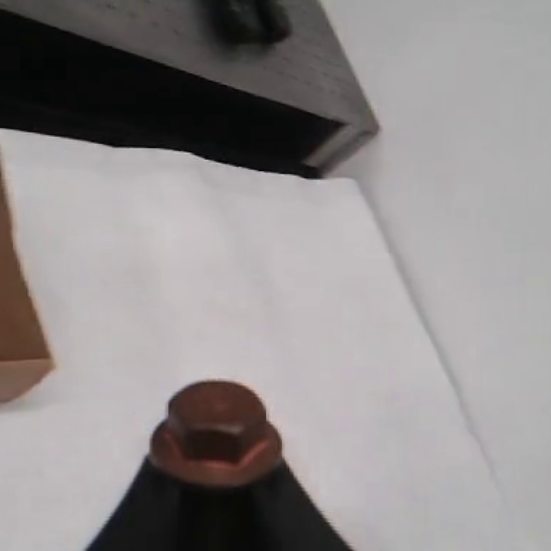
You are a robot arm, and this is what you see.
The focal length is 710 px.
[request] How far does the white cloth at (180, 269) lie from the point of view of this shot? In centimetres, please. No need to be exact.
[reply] 55 cm
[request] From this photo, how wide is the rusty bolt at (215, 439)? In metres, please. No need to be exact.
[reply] 0.02 m
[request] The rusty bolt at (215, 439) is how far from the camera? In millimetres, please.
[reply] 100 mm
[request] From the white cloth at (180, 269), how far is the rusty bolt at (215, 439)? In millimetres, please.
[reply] 452 mm
